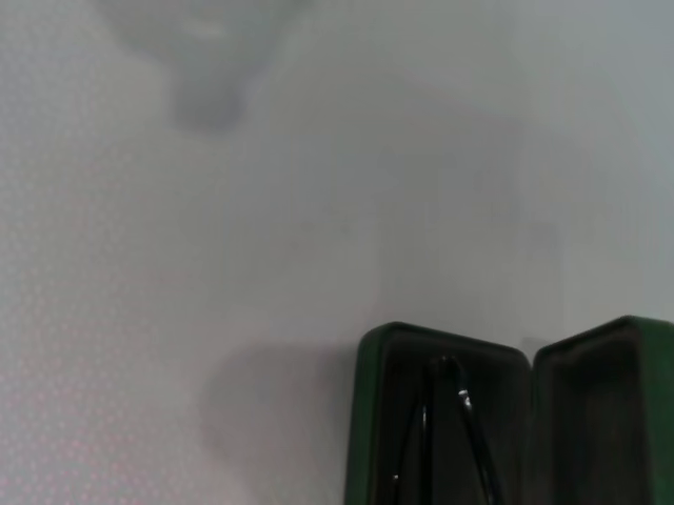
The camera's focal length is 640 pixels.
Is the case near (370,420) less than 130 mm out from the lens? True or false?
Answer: false
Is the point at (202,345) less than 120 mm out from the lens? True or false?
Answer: false
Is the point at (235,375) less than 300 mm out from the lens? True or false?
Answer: true
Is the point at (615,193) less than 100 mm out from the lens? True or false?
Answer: false
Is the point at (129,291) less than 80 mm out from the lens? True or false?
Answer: false
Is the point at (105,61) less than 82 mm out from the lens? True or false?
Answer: false
